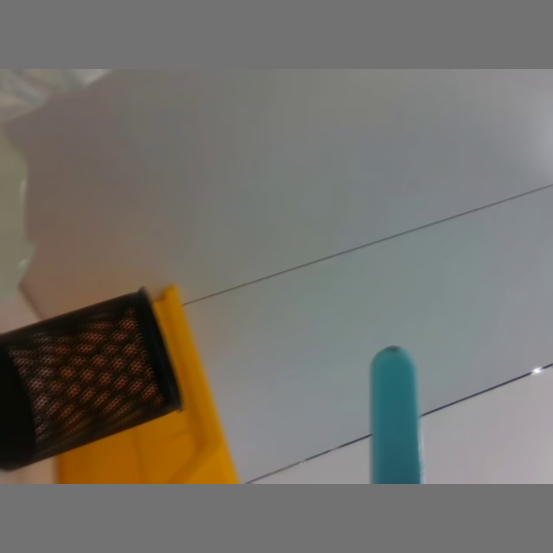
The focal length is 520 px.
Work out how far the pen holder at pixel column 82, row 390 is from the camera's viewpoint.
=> Approximately 295 mm.
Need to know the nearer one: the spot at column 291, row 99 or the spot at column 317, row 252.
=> Going with the spot at column 291, row 99.
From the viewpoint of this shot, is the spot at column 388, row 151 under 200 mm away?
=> No.
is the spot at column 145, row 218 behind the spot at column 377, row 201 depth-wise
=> No.
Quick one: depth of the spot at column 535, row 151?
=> It's about 550 mm away.
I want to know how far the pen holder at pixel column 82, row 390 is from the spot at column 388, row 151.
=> Looks like 335 mm.
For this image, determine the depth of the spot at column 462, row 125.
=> Depth: 494 mm.
